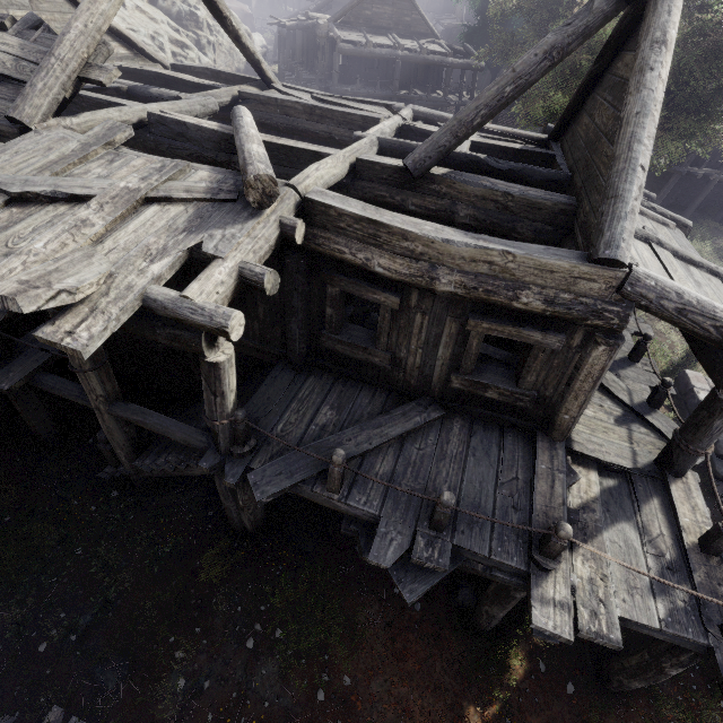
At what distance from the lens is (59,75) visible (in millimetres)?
6105

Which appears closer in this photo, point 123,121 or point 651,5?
point 651,5

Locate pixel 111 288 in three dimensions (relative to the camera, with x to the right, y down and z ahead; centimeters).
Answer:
(-263, -77, 380)

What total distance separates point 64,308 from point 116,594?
5490mm

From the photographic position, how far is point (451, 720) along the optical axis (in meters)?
5.78

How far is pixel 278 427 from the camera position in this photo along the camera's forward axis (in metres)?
5.97

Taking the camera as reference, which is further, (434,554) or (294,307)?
(294,307)

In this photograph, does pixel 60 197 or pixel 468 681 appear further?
pixel 468 681

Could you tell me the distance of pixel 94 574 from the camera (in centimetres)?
646

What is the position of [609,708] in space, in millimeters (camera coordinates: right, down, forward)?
(4164, 5833, 6070)

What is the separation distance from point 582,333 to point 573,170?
443 cm

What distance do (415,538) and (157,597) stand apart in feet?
16.0

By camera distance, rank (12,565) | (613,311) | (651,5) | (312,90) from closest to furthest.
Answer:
(613,311), (651,5), (12,565), (312,90)

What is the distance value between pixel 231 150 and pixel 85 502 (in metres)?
7.74

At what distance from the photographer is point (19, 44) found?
263 inches

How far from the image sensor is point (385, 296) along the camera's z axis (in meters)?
5.61

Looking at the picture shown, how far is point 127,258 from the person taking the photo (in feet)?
13.4

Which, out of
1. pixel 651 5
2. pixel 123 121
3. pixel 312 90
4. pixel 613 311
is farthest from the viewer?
pixel 312 90

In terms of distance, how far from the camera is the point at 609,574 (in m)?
5.02

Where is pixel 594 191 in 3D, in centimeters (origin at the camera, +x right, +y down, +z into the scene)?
(359, -262, 556)

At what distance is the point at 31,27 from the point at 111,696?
471 inches

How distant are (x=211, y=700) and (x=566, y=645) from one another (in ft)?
20.2

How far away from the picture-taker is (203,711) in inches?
216
